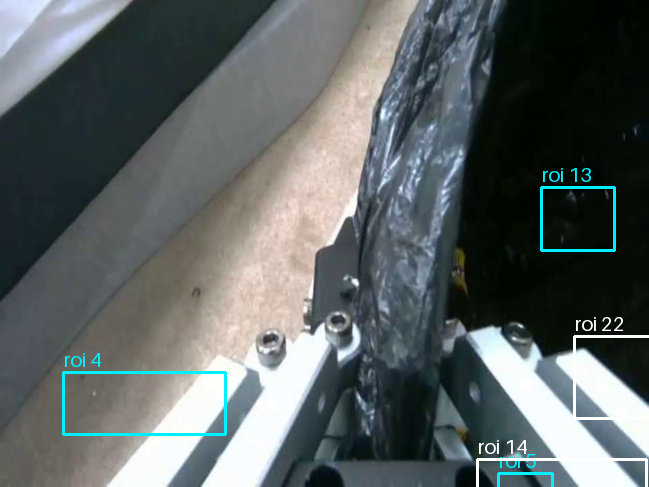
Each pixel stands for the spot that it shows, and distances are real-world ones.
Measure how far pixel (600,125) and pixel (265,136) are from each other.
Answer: 23.7in
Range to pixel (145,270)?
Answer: 24.2in
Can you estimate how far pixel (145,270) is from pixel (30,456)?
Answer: 10.2in
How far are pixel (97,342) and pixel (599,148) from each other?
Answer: 26.8in
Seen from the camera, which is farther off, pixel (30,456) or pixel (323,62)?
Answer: Pixel (323,62)
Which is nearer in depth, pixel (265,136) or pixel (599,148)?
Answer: Pixel (599,148)
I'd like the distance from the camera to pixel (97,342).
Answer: 22.2in
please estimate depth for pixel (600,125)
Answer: 5.9in
